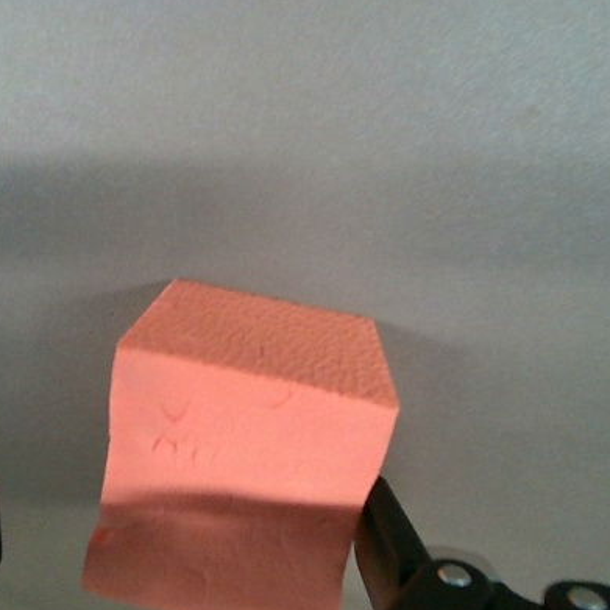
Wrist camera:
Can you tell me how I should move the hand, sideways, vertically and forward or back, to get to the block located at column 253, row 425? Roughly is fine.
=> 18 mm right, 30 mm up, 31 mm back
